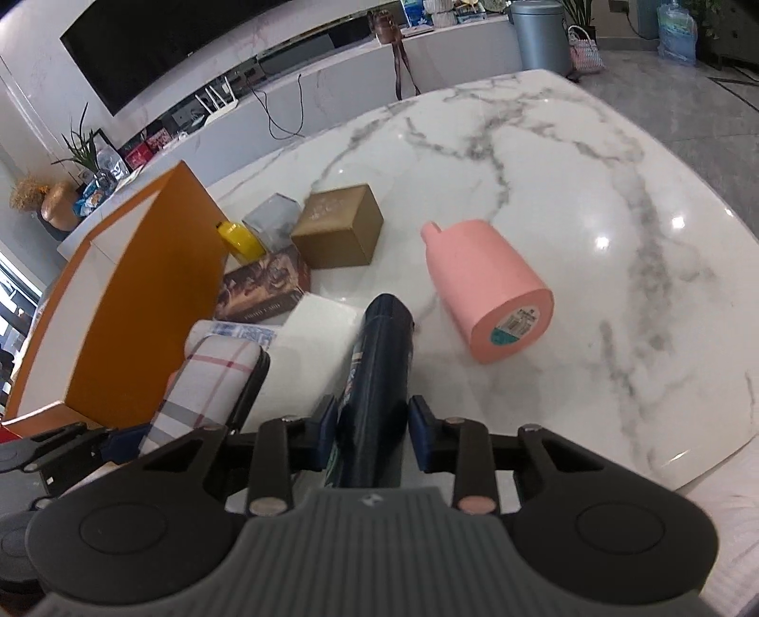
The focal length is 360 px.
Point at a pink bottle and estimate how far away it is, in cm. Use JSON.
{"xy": [489, 294], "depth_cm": 17.4}
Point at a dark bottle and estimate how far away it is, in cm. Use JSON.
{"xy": [380, 380], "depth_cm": 14.2}
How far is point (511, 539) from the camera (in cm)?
4.7
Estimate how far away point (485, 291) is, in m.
0.177
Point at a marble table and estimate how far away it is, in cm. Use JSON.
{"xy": [593, 190], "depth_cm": 25.8}
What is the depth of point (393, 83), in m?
1.400
